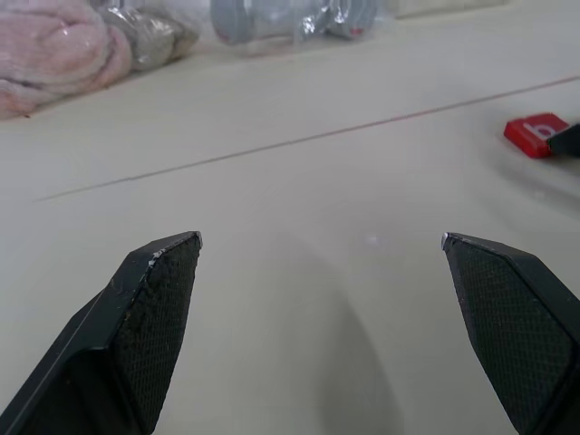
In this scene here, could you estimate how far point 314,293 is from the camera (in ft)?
0.465

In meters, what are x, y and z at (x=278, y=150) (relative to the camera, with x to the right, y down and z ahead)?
(-0.007, -0.043, 0.227)

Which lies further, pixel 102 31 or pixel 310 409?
pixel 102 31

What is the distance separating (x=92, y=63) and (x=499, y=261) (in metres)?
0.324

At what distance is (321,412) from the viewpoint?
10.8 centimetres

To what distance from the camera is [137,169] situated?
0.725 ft

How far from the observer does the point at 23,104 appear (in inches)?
11.03

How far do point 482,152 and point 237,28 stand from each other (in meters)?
0.229

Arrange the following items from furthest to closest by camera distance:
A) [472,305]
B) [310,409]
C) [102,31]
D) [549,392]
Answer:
[102,31]
[310,409]
[472,305]
[549,392]

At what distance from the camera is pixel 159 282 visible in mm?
71

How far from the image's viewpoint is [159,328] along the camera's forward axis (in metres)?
0.071

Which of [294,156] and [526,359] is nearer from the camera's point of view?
[526,359]

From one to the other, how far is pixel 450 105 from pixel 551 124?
6.3cm

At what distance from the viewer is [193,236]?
0.317 ft

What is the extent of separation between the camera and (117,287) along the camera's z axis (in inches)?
2.55

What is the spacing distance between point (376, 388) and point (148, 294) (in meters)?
0.081

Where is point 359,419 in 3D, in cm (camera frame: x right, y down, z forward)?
(2.1, 6.0, 10.6)

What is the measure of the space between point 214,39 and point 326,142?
175 millimetres

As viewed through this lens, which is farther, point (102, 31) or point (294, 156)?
point (102, 31)

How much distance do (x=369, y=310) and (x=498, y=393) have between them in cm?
6.1

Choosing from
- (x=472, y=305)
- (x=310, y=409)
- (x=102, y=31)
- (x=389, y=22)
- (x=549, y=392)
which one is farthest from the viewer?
(x=389, y=22)

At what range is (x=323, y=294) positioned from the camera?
0.141 metres

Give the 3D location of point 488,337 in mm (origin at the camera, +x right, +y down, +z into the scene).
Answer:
(44, 26, 78)
